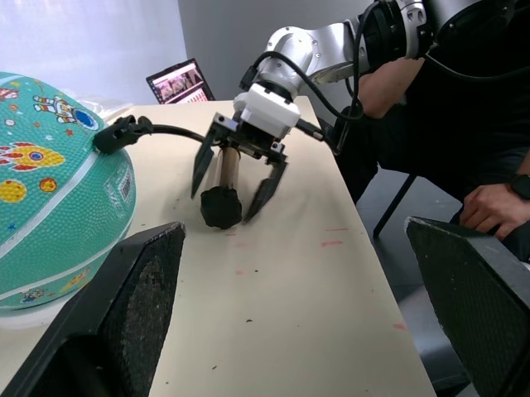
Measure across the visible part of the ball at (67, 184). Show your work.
Actual size ≈ 14.1 cm
Edge pixels: (67, 96), (67, 294)
Apparent size = 294 - 96 = 198 px
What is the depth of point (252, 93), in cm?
26.8
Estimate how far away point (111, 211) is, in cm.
22.5
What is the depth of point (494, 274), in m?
0.065
